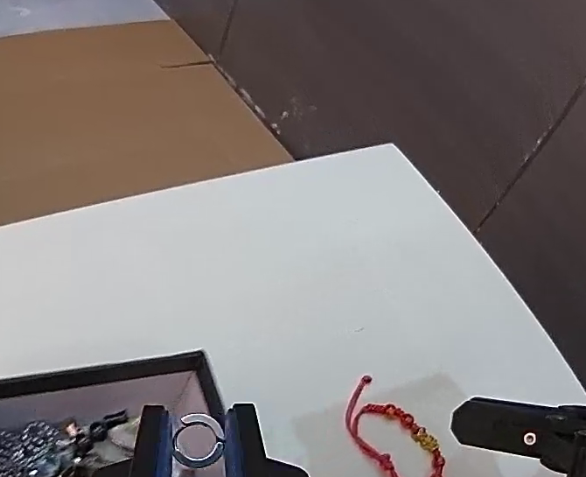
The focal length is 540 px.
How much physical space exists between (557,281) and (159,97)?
884 mm

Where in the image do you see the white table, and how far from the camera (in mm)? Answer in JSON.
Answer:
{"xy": [278, 269], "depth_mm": 329}

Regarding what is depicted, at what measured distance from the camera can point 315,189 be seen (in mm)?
388

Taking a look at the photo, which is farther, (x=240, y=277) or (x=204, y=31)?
(x=204, y=31)

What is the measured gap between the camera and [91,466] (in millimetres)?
185

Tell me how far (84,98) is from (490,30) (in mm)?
818

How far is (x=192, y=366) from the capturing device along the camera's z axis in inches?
8.15

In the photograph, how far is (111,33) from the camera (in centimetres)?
127.5

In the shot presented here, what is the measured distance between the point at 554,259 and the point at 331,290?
528 mm

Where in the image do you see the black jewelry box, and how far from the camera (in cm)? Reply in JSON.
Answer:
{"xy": [68, 387], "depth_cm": 18.5}

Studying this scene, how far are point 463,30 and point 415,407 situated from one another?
25.20 inches

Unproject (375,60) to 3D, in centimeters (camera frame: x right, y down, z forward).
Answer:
(15.2, -30.9, 90.5)

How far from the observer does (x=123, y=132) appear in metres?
1.034

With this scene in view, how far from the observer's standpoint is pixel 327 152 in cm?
105.9

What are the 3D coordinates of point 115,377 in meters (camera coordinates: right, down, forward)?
(-0.067, 0.053, 0.193)

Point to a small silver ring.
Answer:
(197,441)

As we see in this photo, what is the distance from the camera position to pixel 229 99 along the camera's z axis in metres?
1.222

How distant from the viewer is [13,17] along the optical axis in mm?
1214

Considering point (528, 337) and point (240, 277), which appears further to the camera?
point (528, 337)
